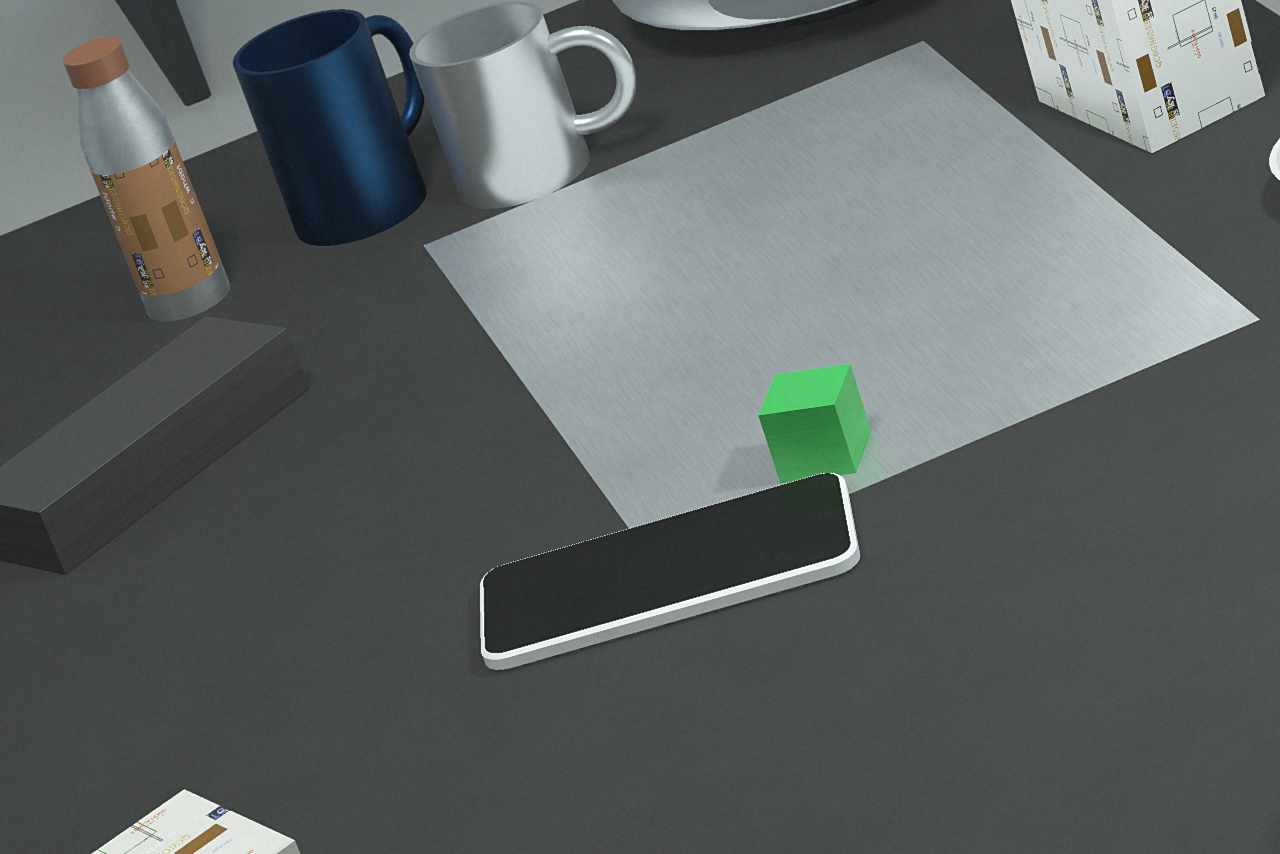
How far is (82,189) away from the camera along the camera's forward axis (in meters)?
4.85

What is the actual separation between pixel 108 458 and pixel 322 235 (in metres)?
0.26

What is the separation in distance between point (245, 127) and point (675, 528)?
3.21 m

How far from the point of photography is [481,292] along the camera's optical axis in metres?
1.99

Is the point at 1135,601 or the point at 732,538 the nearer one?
the point at 1135,601

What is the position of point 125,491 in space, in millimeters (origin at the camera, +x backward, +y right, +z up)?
(-1883, -232, -29)

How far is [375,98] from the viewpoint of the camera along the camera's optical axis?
2.08m

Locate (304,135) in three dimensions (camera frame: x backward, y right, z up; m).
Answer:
(-2.067, -0.166, 0.145)

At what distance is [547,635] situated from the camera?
166.9 cm

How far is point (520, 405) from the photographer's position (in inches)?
73.88

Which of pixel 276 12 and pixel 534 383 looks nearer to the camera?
pixel 534 383

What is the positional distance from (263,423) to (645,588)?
32.1 centimetres

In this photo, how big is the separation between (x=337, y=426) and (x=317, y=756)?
0.29 m

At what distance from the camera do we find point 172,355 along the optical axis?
6.408 feet

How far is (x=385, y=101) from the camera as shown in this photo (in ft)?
6.84

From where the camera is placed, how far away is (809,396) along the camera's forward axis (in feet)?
5.66

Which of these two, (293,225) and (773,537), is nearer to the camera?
(773,537)
